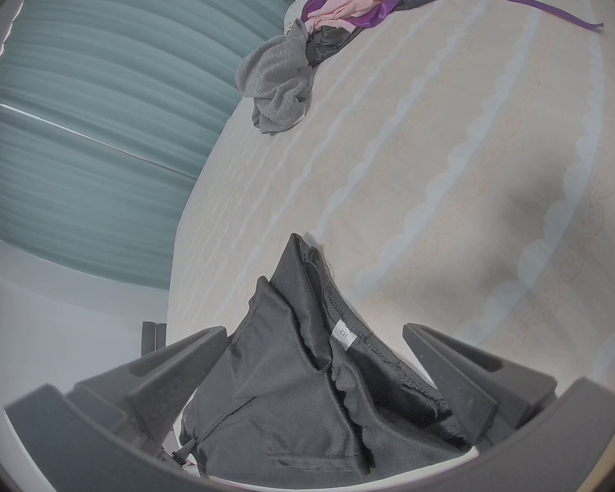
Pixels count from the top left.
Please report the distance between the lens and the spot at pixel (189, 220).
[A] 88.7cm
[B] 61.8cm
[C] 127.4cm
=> [A] 88.7cm
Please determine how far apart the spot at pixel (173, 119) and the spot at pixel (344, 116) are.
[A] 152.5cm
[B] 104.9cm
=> [A] 152.5cm
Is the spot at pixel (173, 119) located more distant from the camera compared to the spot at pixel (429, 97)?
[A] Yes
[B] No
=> [A] Yes
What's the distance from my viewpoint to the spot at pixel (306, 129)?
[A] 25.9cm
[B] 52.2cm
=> [A] 25.9cm
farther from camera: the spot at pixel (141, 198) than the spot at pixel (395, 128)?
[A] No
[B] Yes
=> [B] Yes
